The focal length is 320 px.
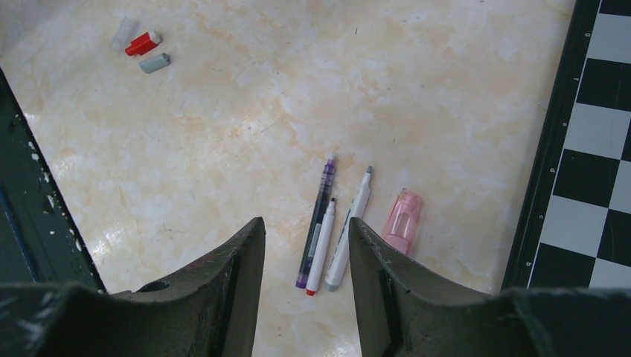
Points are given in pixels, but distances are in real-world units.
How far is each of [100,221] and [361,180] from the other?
28.2 centimetres

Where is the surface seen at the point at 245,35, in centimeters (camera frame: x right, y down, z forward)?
(-7.2, -15.0, 33.1)

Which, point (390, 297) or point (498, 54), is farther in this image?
point (498, 54)

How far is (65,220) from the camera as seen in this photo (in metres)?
0.35

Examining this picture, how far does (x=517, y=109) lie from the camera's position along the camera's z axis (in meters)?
0.26

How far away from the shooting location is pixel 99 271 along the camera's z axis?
1.104 feet

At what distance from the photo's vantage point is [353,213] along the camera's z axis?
0.27 m

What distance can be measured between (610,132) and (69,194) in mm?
508

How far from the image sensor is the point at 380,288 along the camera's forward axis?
82mm

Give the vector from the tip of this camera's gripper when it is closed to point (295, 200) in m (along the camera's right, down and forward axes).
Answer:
(-0.015, -0.002, 0.148)

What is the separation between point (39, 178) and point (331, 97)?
0.35 m

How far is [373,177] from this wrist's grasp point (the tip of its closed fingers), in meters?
0.15

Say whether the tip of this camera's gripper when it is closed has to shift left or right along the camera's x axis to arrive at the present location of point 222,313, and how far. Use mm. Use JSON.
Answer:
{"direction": "left", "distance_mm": 18}

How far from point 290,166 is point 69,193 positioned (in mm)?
261

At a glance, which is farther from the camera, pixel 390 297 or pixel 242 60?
pixel 242 60

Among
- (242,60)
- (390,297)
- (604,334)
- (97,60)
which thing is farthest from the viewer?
(97,60)

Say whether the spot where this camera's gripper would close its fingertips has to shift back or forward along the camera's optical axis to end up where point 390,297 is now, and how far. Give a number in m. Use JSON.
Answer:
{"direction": "back", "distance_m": 0.076}

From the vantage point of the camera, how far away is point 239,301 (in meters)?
0.09

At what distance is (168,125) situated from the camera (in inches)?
13.34

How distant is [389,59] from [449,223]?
0.507 ft

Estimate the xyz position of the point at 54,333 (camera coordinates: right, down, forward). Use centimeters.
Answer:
(-2.6, 1.5, 3.2)

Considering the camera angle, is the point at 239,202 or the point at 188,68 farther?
the point at 188,68

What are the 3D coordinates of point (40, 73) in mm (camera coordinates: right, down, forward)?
(-338, -132, 391)

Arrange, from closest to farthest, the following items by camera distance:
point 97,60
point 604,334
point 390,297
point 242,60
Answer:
point 604,334 < point 390,297 < point 242,60 < point 97,60

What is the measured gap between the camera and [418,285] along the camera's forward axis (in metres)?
0.07

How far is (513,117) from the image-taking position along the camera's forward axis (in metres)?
0.26

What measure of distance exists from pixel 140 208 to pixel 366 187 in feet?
0.77
